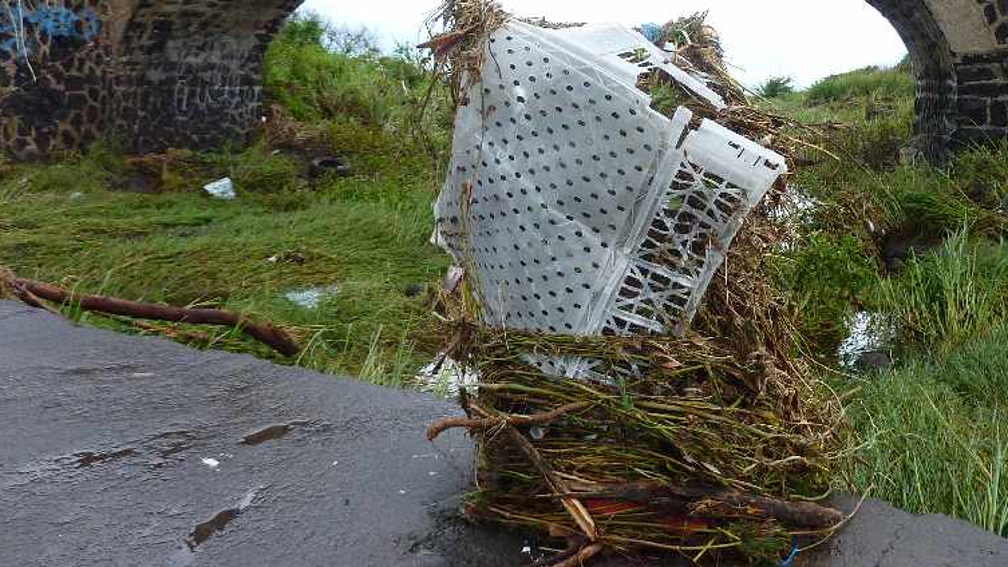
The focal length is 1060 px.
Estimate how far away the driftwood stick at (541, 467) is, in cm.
158.2
